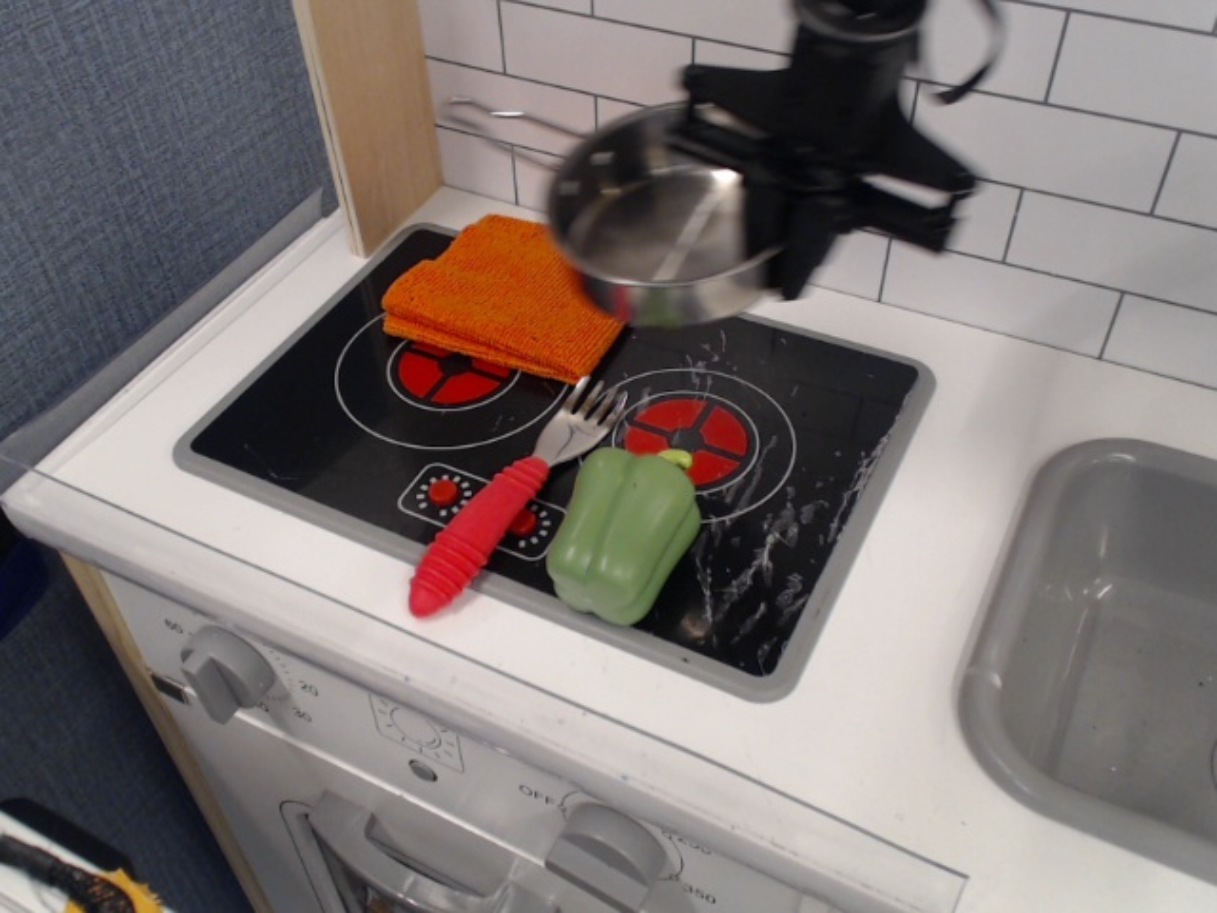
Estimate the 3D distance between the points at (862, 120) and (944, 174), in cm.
3.3
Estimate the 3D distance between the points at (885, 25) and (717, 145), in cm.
8.3
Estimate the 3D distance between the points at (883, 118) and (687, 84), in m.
0.065
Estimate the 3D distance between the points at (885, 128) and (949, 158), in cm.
2.3
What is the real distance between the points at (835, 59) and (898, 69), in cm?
3.4
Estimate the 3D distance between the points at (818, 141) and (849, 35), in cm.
4.3
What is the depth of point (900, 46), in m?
0.329
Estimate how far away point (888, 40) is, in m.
0.327
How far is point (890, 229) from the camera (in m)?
0.384
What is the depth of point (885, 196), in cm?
38.3
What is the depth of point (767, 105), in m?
0.377
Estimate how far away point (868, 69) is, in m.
0.338
